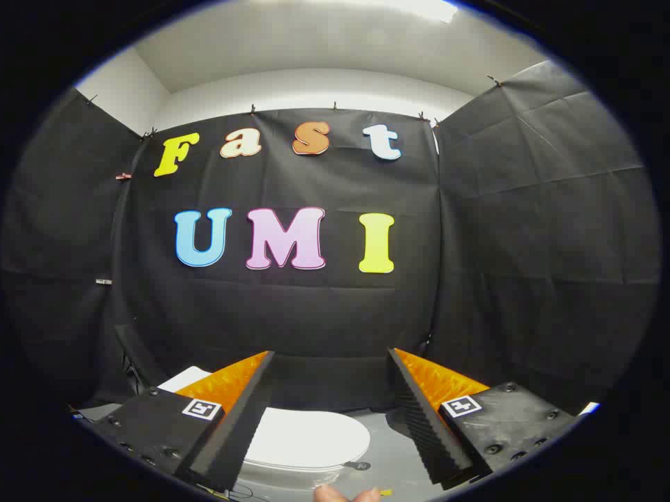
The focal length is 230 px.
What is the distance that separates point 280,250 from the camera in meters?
1.012

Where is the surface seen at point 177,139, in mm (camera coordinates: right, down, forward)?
(-1040, -853, 1016)

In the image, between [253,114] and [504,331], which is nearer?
[504,331]

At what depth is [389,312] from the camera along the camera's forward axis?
1020 mm

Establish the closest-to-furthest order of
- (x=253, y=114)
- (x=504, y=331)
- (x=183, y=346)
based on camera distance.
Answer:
(x=504, y=331), (x=183, y=346), (x=253, y=114)

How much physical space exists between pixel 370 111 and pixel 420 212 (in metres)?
0.792

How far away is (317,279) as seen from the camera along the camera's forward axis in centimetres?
101.1

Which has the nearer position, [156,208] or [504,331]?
[504,331]

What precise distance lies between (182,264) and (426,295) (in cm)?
126.1

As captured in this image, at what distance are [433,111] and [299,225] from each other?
128.8 centimetres

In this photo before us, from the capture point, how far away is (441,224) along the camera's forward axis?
1.073 meters

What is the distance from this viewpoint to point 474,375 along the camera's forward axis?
2.273 ft

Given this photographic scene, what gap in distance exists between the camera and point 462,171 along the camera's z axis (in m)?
0.929

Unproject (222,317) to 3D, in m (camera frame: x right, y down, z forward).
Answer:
(-0.557, 0.378, 0.972)

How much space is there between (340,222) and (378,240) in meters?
0.204

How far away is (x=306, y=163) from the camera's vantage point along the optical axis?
105.7 cm

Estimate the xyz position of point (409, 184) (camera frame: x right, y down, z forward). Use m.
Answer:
(0.386, -0.399, 1.079)

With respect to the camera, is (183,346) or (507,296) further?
(183,346)

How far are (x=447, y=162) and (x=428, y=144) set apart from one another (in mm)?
194

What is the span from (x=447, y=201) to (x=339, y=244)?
24.42 inches

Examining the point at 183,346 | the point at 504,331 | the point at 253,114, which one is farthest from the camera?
the point at 253,114

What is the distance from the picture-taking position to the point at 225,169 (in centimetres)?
102.9

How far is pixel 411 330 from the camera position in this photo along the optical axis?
3.348 feet
